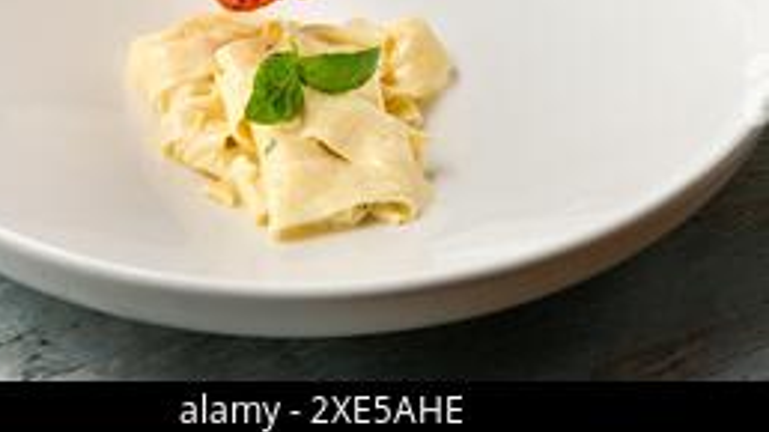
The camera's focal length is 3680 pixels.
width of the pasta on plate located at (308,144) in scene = 93 millimeters
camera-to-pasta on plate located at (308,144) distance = 1147 millimeters
